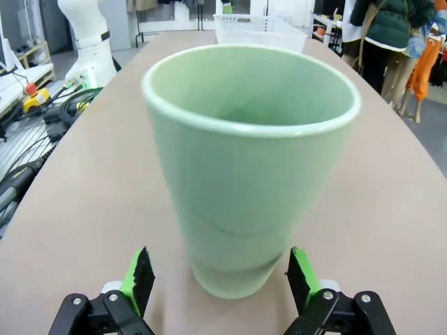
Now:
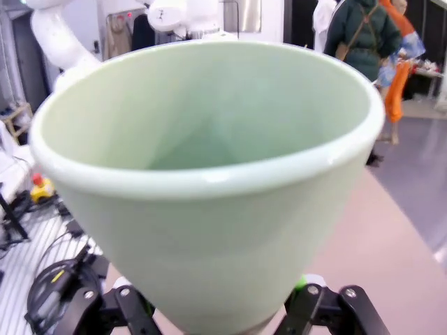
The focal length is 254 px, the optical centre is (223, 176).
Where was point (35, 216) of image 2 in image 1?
[23, 126]
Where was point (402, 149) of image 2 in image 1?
[424, 129]
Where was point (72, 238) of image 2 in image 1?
[49, 143]
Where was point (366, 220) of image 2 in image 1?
[376, 140]
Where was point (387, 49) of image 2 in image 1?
[420, 19]
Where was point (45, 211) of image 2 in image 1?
[34, 121]
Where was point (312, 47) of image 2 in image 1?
[344, 12]
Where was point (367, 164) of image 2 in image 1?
hidden
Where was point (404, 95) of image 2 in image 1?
[431, 79]
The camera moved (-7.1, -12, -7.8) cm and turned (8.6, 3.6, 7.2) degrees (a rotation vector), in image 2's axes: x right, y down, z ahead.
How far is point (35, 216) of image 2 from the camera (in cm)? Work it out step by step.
Match in image 1: (23, 126)
Lens distortion: too large to triangulate
Estimated depth: about 67.1 cm
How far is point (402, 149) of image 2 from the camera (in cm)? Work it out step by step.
Match in image 1: (424, 129)
Lens distortion: too large to triangulate
Estimated depth: about 235.7 cm
